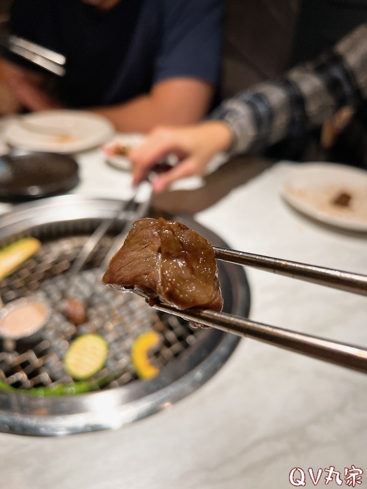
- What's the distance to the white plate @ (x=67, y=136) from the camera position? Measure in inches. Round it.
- 30 inches
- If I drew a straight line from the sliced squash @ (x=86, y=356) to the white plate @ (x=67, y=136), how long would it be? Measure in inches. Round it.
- 17 inches
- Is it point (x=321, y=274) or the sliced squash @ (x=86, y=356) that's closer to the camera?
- point (x=321, y=274)
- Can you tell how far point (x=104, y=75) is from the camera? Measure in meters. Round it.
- 0.90 meters
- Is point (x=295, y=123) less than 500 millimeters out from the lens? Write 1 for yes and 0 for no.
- 0
